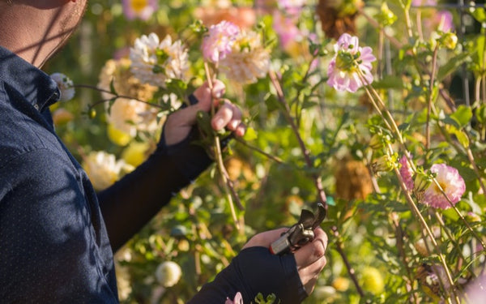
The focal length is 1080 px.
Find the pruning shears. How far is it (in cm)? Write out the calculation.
Position in the image: (299, 232)
Endpoints: (274, 254), (325, 208)
Span in the image = sqrt((325 - 274)^2 + (254 - 208)^2) = 69 px
Real span ≈ 9.5 cm
Distance = focal length * real span / span in the image = 1080 * 9.5 / 69 = 148.7 cm
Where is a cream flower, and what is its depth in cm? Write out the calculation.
Position in the image: (158, 59)
Endpoints: (130, 55), (188, 65)
Span in the image = sqrt((188 - 130)^2 + (65 - 55)^2) = 59 px
Real span ≈ 10.1 cm
Distance = focal length * real span / span in the image = 1080 * 10.1 / 59 = 184.9 cm
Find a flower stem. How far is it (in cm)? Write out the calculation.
Position in the image: (220, 162)
Endpoints: (204, 63), (240, 232)
Span in the image = sqrt((240 - 204)^2 + (232 - 63)^2) = 173 px
Real span ≈ 29.4 cm
Distance = focal length * real span / span in the image = 1080 * 29.4 / 173 = 183.5 cm
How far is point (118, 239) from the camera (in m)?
1.90
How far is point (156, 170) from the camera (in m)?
1.91
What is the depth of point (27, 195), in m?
1.38
